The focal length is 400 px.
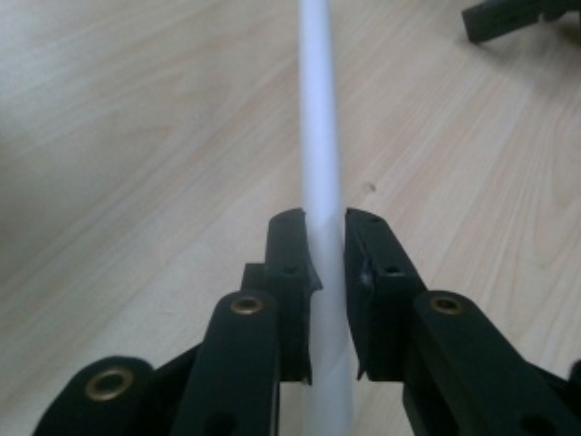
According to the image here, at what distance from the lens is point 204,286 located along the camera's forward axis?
144 millimetres

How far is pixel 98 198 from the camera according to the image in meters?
0.154

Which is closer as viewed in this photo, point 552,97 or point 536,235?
point 536,235

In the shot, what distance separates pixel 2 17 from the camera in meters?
0.198

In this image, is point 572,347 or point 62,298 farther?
point 572,347

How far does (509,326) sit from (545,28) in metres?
0.255

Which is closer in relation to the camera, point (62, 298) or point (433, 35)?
point (62, 298)

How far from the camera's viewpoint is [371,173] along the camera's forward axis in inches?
7.39

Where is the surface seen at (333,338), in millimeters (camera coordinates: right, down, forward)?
(10, 29, 94)

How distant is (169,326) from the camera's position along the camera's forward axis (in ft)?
0.440

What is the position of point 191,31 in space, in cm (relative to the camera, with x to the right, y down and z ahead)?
(-5.5, -10.4, 21.8)

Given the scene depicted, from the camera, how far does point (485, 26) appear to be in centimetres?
25.0

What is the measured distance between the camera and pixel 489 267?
0.559ft

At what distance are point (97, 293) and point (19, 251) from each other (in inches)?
1.28

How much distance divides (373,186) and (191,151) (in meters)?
0.084

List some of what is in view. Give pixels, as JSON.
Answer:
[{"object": "tube", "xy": [320, 164]}]

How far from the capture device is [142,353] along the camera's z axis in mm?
128

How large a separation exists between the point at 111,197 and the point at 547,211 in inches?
7.95
